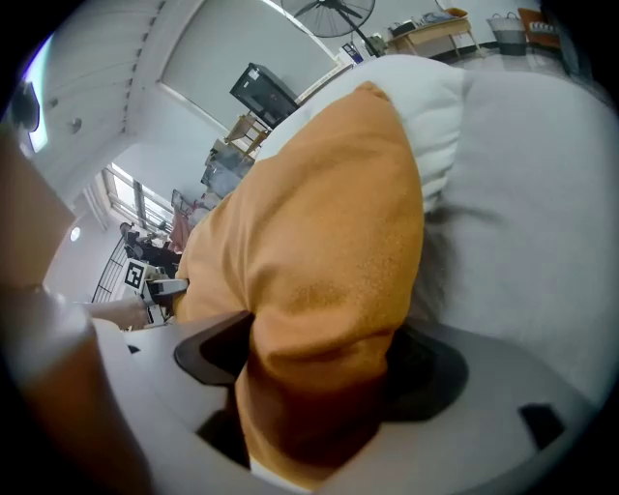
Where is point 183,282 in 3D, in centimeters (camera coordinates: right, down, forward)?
(-31.7, 8.9, 27.3)

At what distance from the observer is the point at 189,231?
7.245 feet

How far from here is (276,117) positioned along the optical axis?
1177 mm

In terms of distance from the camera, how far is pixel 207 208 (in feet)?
7.192

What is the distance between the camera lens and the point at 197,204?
225.1 centimetres

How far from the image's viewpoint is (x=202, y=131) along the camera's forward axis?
1.516m

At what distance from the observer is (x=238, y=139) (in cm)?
183.0

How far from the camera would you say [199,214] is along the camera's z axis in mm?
2018

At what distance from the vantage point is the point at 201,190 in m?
2.425

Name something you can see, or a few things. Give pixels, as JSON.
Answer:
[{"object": "pillow", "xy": [328, 252]}]
